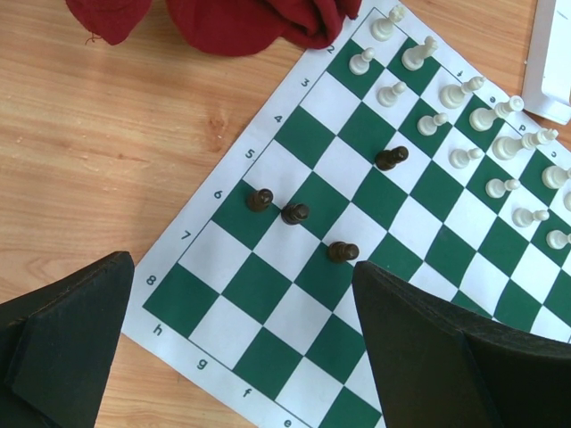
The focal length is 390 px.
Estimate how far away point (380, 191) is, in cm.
29.6
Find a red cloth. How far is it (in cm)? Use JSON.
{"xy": [228, 27], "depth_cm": 26.9}
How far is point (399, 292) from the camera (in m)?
0.11
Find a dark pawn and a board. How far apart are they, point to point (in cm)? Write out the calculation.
Dark pawn: pixel (392, 156), depth ≈ 28.1 cm
Board: pixel (242, 312), depth ≈ 26.6 cm
Gap in the image plane ≈ 15.6 cm
Depth gap = 28.1 − 26.6 = 1.5 cm
Total distance = √(gap in the image plane² + depth gap²) = √(15.6² + 1.5²) = 15.7 cm
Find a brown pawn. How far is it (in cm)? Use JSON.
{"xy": [342, 251], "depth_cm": 26.6}
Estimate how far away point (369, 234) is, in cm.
29.0
